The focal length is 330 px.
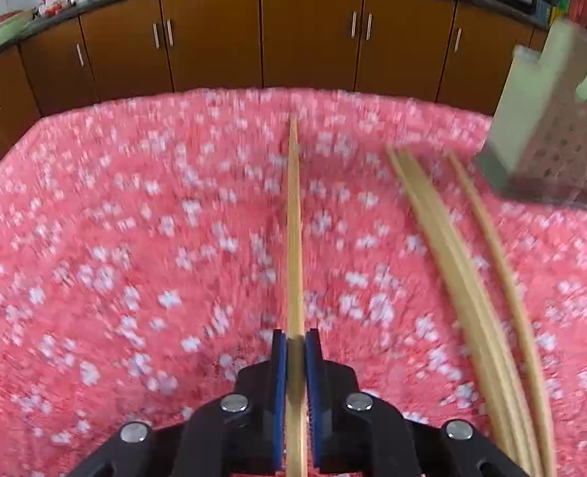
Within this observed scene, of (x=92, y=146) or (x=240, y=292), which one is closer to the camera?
(x=240, y=292)

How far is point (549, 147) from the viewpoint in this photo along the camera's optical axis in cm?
16.6

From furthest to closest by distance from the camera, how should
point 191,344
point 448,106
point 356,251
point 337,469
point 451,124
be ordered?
point 448,106 → point 451,124 → point 356,251 → point 191,344 → point 337,469

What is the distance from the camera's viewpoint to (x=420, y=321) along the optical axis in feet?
0.455

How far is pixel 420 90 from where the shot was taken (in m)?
1.198

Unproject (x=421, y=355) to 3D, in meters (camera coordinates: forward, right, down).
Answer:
(0.127, 0.056, 0.050)

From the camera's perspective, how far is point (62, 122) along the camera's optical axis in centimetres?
28.2

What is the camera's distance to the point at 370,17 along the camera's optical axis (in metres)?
0.974

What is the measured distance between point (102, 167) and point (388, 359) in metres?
0.235

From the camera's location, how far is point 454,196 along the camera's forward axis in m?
0.200

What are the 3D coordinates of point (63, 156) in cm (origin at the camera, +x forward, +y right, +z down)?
(23.3, -20.6, -7.7)

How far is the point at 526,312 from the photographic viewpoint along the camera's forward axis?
5.49 inches

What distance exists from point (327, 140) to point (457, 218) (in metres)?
0.109

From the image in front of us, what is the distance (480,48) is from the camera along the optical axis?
1011 mm

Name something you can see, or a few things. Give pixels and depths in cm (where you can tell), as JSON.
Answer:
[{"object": "pink floral cloth", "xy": [85, 286], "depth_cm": 14.6}, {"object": "wooden chopstick", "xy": [294, 233], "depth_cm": 15.2}, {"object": "perforated metal utensil holder", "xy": [567, 127]}]

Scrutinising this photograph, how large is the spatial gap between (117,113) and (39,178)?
0.348 ft

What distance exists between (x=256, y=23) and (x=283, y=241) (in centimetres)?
114.9

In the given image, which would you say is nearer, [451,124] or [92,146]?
[92,146]
